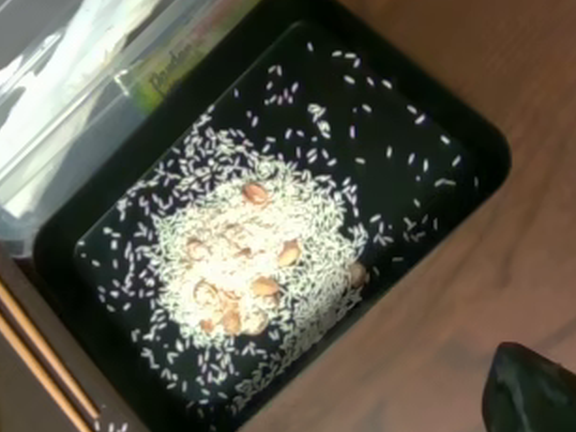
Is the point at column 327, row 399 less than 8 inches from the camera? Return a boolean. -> false
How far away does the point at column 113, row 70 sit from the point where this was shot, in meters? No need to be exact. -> 0.37 meters
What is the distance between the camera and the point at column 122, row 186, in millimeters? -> 432 millimeters
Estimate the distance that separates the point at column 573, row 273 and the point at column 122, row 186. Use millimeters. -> 288 millimeters
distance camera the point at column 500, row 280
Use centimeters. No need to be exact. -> 39 centimeters
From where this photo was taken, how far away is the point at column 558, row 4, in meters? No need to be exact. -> 0.40 meters
